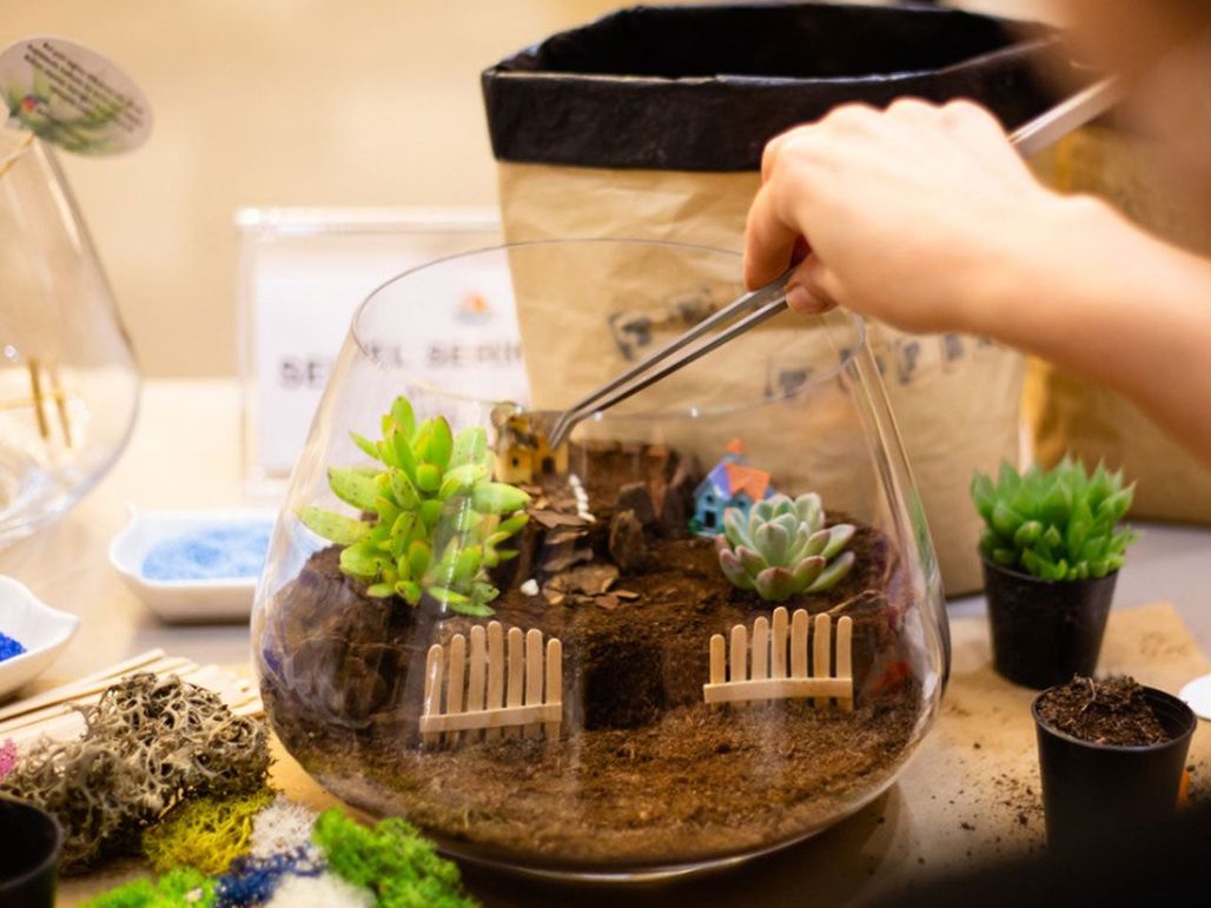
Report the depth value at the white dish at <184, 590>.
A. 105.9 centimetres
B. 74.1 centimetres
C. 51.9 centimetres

A

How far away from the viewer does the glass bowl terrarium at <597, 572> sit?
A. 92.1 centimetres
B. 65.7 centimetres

A

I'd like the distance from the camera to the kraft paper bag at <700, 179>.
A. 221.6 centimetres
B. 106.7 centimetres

B

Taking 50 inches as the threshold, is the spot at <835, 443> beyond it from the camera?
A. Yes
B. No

B

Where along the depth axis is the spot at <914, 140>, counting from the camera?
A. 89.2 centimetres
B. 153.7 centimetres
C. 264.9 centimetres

A

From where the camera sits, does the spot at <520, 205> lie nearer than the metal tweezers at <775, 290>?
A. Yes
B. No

B

